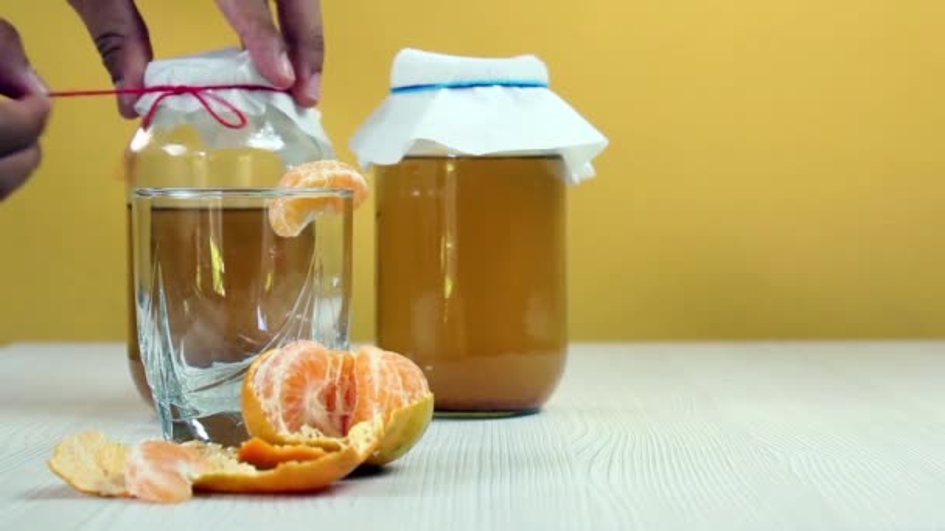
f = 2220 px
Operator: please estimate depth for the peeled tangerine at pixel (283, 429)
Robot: Depth: 825 millimetres.
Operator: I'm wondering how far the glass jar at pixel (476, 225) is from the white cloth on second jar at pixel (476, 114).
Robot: That's roughly 49 millimetres.
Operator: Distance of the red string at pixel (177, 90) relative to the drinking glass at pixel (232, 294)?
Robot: It comes to 128 millimetres.
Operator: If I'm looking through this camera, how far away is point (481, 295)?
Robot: That's 968 millimetres.
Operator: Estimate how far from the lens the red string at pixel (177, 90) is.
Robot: The depth is 956 millimetres.
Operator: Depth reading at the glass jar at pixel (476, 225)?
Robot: About 968 millimetres from the camera.
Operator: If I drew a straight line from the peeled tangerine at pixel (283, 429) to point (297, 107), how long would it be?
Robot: About 205 millimetres apart.
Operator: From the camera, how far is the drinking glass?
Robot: Depth: 868 millimetres.
